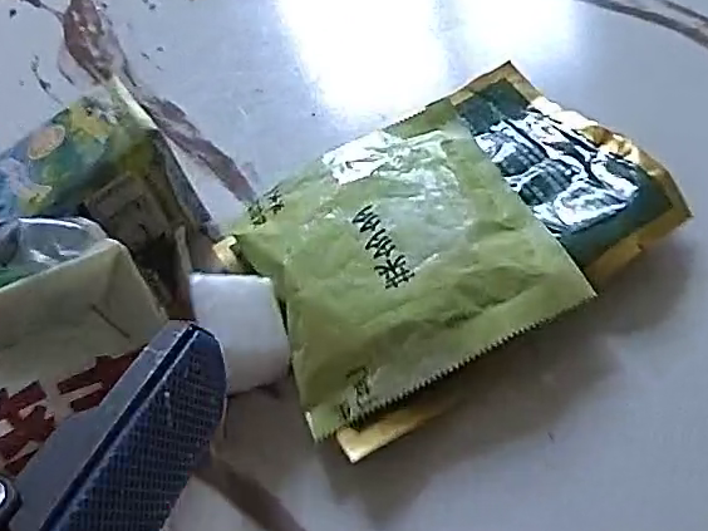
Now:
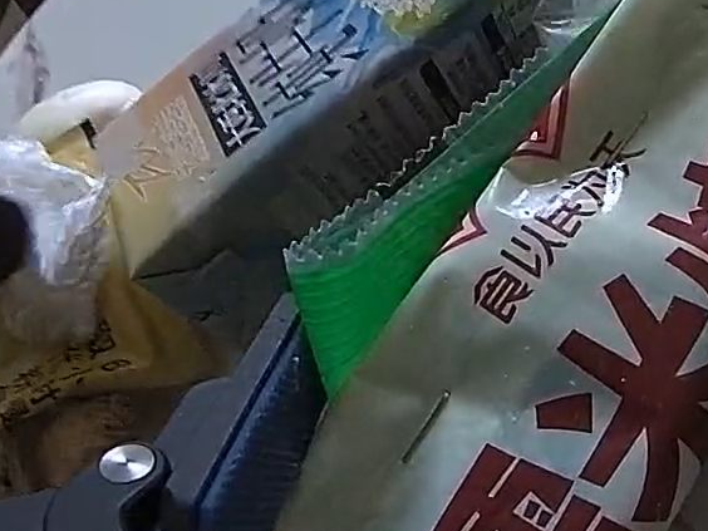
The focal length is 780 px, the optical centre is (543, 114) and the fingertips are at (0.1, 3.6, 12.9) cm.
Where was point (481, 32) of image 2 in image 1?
[77, 212]
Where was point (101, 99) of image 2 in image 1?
out of view
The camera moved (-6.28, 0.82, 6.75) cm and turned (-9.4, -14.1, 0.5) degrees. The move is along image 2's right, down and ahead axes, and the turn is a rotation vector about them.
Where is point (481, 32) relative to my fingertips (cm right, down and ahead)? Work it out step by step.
Match in image 1: (77, 212)
Lens distortion: too large to triangulate
Depth by eye ≈ 14.1 cm
Right of the camera = (x - centre x) * depth / focal length = (481 - 543) * 14.1 / 780 = -1.1 cm
Down from the camera = (y - centre y) * depth / focal length = (32 - 114) * 14.1 / 780 = -1.5 cm
From the fingertips = (right, down, depth) - fingertips = (-1.1, -1.5, 14.1) - (0.1, 3.6, 12.9) = (-1.2, -5.1, 1.2) cm
Between the fingers? no
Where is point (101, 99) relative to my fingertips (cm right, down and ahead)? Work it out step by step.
Match in image 1: out of view, so can't triangulate
Depth by eye ≈ 18.4 cm
Right of the camera ≈ -11.8 cm
Down from the camera ≈ -0.4 cm
From the fingertips = (right, down, depth) - fingertips = (-11.8, -0.4, 18.4) - (0.1, 3.6, 12.9) = (-11.9, -4.0, 5.5) cm
Between the fingers? no
